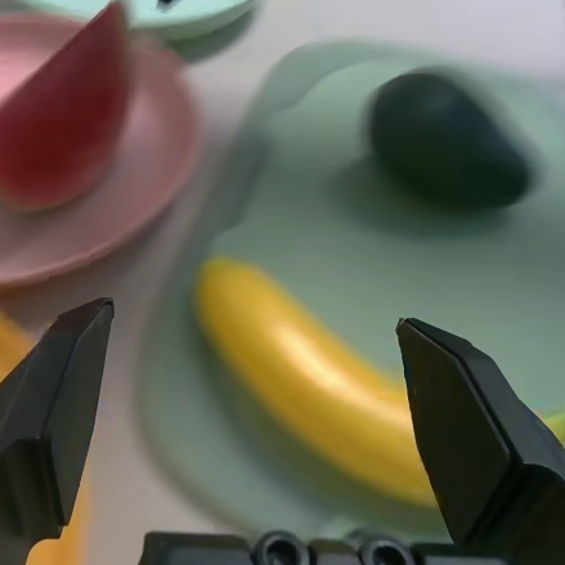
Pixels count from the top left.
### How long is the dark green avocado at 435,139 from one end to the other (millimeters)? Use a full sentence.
The length of the dark green avocado at 435,139 is about 88 mm.

